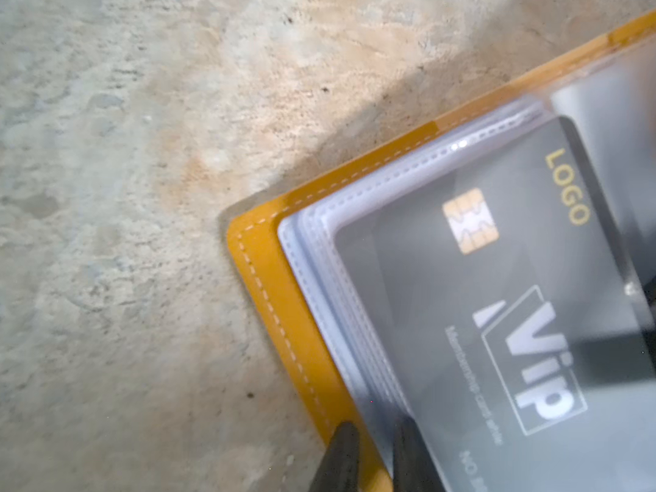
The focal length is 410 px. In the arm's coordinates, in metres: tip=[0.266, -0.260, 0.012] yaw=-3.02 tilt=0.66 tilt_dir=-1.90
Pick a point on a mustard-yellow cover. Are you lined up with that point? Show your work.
Mustard-yellow cover: at (290, 325)
Going straight down, the gripper lands at: (359, 430)
Offset right in the picture ~ -0.018 m
Offset up in the picture ~ 0.025 m
Picture right, in the arm's axes = (cos(yaw), sin(yaw)) = (cos(-3.02), sin(-3.02)) = (-0.993, -0.121)
Picture up, in the arm's axes = (-sin(yaw), cos(yaw)) = (0.121, -0.993)
Move = offset right * picture right + offset up * picture up = -0.018 * (-0.993, -0.121) + 0.025 * (0.121, -0.993) = (0.021, -0.023) m
New position = tip + move = (0.266, -0.260) + (0.021, -0.023) = (0.287, -0.283) m
Distance to move = sqrt(0.021**2 + (-0.023)**2) = 0.031 m
Lined up (within 0.02 m)? 0.031 >= 0.02, so no
